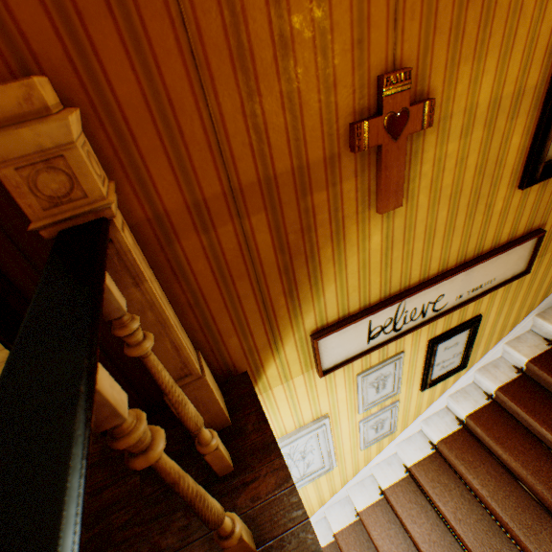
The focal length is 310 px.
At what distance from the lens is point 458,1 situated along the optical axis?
1265 mm

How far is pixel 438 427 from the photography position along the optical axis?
11.1ft

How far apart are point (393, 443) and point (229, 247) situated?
333 cm

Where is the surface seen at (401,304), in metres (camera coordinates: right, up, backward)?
(0.87, -0.20, -2.14)

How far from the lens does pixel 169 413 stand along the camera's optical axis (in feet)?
5.82

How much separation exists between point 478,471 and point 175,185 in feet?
12.3

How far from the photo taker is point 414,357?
2.68m

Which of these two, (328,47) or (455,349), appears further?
(455,349)

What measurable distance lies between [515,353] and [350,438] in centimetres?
192

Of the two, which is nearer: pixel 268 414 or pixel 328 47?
pixel 328 47

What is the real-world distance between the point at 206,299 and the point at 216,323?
17cm

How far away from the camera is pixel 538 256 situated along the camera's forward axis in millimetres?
2614

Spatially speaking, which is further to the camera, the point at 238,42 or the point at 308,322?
the point at 308,322

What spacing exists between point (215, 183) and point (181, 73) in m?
0.38

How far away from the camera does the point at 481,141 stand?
5.59 feet

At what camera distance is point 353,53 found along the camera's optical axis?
3.96ft

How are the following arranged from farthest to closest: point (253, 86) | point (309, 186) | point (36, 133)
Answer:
point (309, 186) → point (253, 86) → point (36, 133)

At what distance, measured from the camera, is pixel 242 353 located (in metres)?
1.82

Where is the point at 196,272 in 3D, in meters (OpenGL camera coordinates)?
(-0.37, 0.01, -1.43)

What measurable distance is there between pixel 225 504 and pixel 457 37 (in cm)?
229

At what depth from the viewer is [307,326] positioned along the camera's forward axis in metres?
1.92

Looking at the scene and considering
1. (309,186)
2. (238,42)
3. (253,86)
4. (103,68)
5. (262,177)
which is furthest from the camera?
(309,186)

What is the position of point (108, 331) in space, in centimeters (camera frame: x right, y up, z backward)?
(-77, -25, -140)
